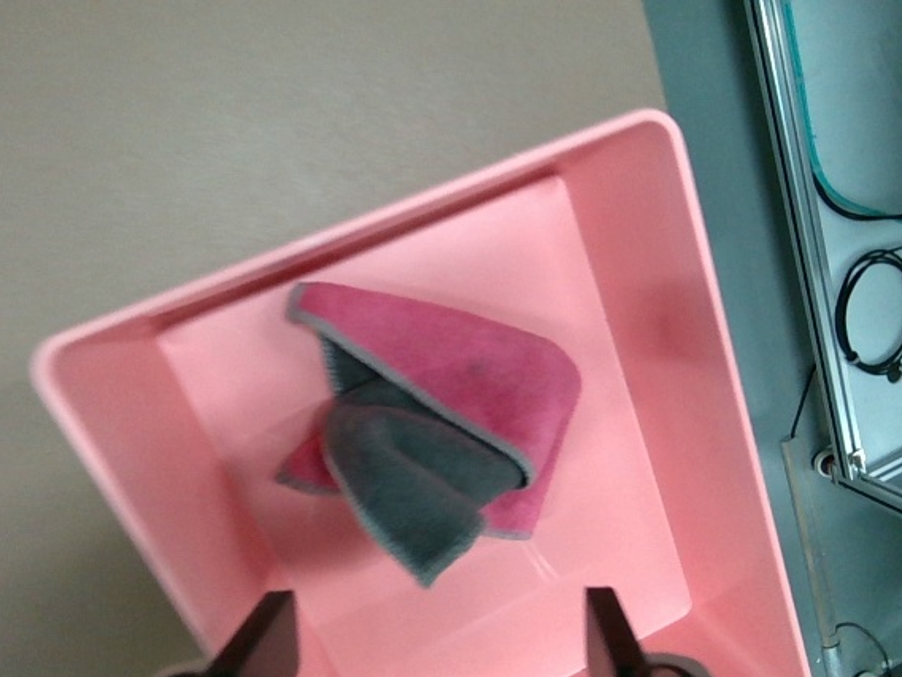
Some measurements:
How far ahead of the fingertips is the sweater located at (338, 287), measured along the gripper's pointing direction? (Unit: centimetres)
Sweater not found.
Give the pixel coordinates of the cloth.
(447, 383)
